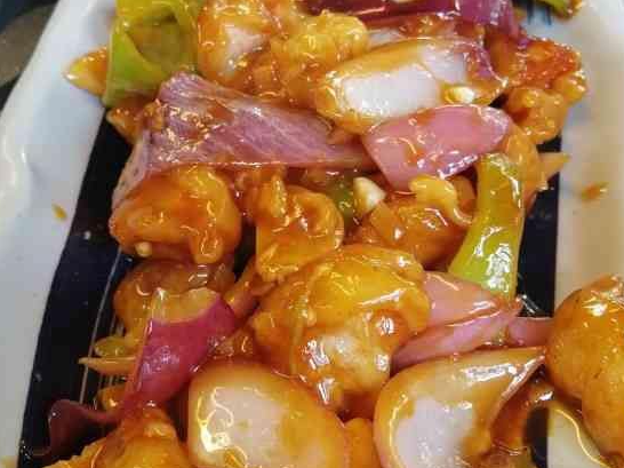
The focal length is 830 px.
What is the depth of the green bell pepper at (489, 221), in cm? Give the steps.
Edge pixels: (506, 156), (470, 283)
True size ~ 4.3 cm
Size in the image = sqrt((506 - 470)**2 + (283 - 156)**2) = 132 px
Depth = focal length * true size / size in the image = 830 * 4.3 / 132 = 27.0 cm
